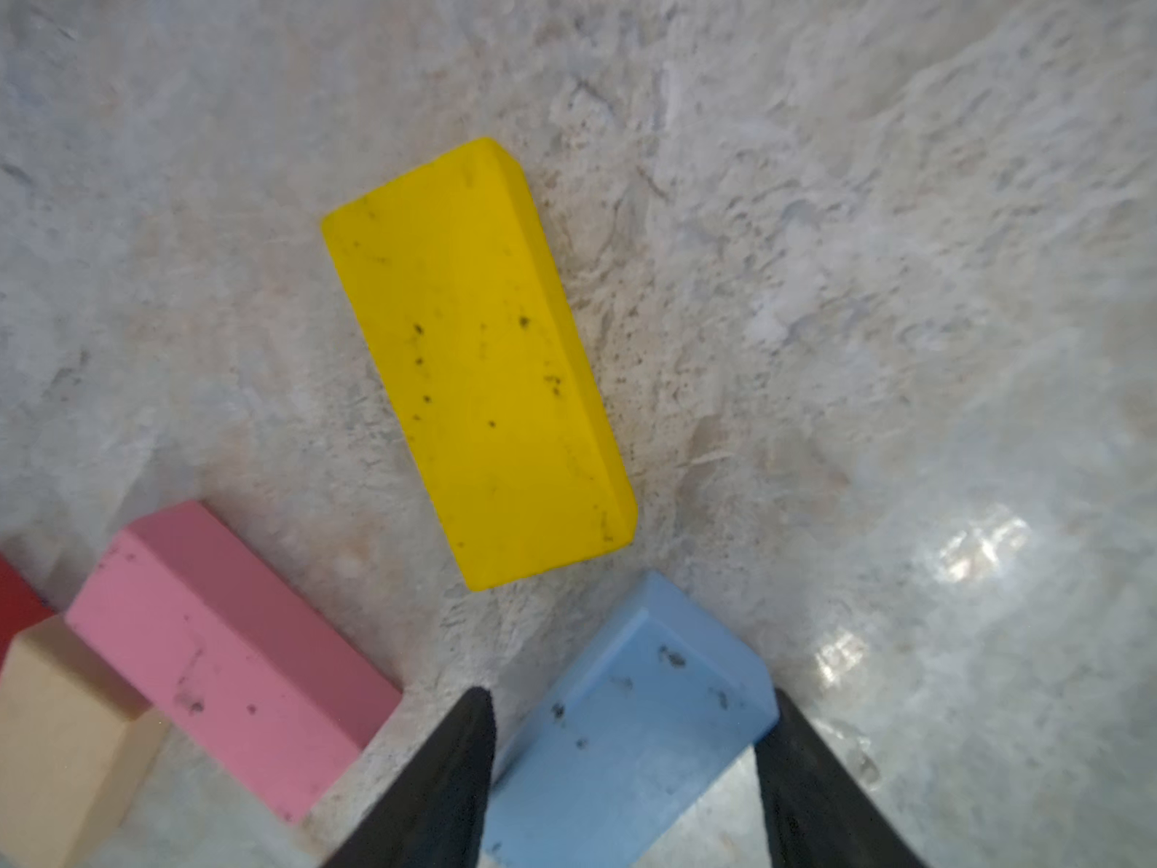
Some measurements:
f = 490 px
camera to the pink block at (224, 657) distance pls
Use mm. I'd estimate 94 mm.
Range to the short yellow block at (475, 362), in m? Around 0.075 m.
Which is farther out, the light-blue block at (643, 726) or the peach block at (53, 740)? The peach block is farther.
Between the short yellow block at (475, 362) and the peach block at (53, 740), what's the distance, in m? Approximately 0.128 m.
